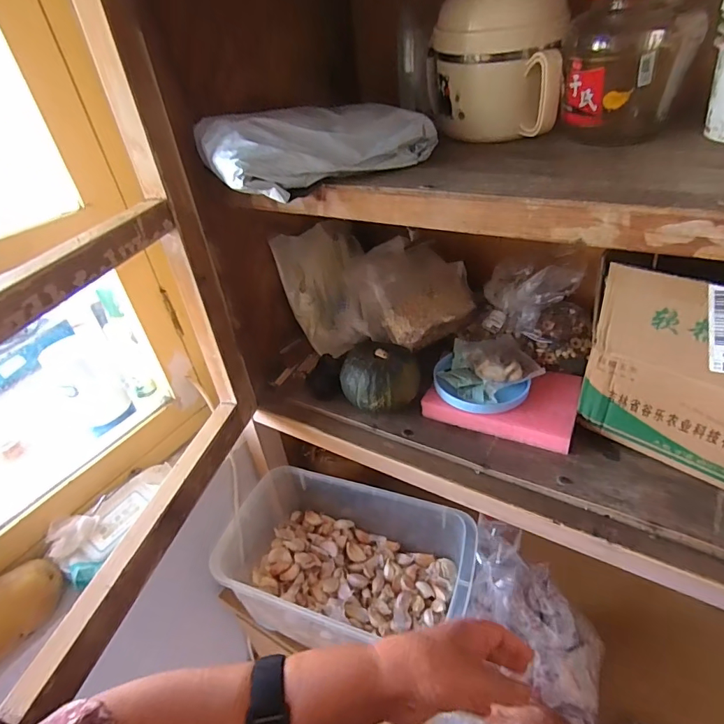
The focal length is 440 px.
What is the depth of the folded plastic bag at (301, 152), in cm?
44.8
